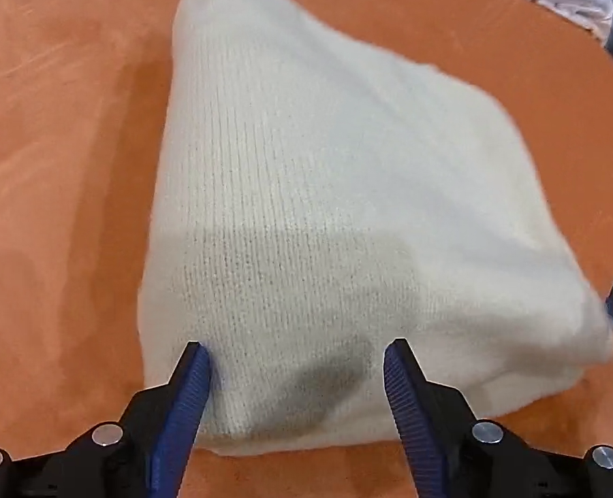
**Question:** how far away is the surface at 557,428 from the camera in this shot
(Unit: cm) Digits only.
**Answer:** 21.3

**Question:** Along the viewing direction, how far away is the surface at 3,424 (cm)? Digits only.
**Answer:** 13.5

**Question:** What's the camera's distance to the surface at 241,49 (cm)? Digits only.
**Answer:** 17.7

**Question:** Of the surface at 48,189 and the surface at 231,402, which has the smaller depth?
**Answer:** surface at 231,402

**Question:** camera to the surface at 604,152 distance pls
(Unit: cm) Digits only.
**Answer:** 44.5

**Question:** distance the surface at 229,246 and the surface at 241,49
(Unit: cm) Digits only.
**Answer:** 10.3

